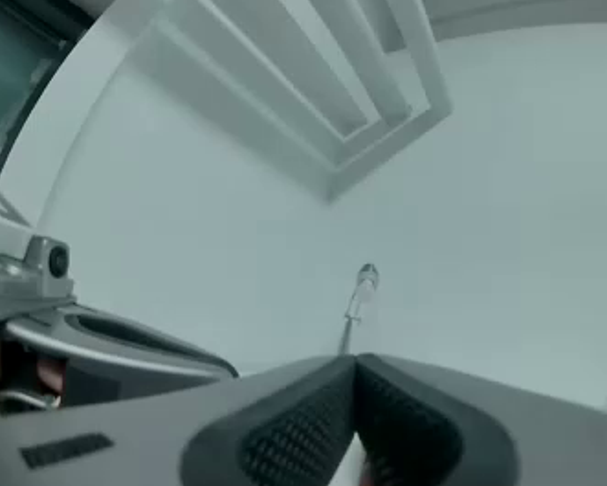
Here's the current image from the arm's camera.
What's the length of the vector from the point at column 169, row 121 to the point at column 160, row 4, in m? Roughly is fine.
0.33 m

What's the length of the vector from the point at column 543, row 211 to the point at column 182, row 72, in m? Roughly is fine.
1.19 m

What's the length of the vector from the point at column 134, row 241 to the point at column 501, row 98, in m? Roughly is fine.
1.34 m

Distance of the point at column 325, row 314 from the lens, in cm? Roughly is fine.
110 cm

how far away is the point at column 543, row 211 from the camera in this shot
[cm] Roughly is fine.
67 cm

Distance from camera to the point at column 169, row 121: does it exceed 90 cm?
No

